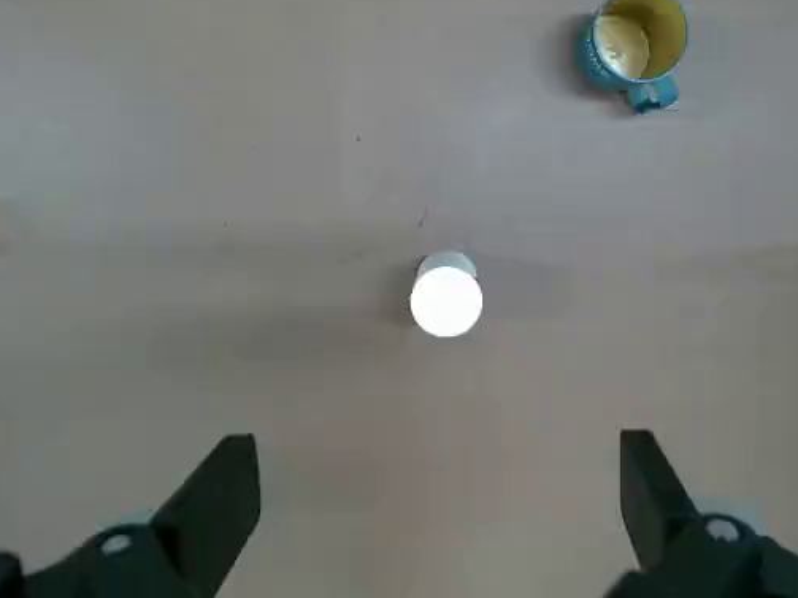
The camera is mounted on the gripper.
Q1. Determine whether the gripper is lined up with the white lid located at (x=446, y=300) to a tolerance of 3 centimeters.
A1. No.

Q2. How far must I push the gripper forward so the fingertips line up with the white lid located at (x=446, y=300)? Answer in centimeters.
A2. 33.0

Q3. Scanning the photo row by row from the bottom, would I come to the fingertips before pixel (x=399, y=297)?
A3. Yes.

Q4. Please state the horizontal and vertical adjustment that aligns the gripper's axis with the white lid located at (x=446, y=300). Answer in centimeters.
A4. 1.8 left, 4.8 down

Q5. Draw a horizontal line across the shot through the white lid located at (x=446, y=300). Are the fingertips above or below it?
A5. Below.

